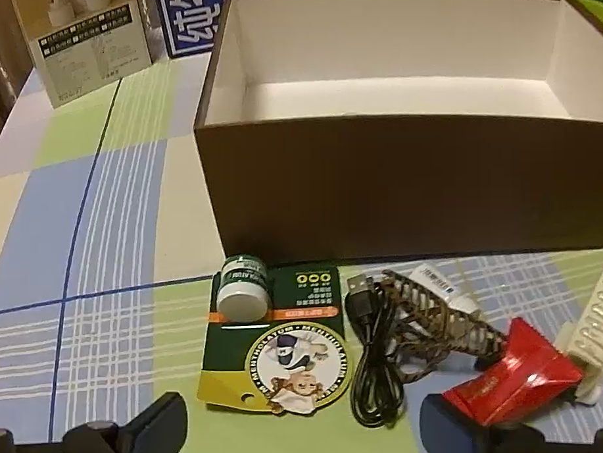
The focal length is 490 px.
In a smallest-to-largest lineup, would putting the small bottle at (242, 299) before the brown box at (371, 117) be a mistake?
No
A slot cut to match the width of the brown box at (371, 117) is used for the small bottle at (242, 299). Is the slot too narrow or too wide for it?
Too wide
